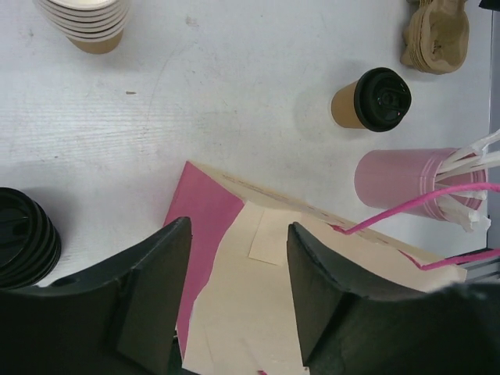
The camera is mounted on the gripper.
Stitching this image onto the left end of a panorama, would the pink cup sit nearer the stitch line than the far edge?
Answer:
yes
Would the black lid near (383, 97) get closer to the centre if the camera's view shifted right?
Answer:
yes
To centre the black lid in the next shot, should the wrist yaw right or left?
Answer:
right
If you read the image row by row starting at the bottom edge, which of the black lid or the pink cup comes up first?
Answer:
the pink cup
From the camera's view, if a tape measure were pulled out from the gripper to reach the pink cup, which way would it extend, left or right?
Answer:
right
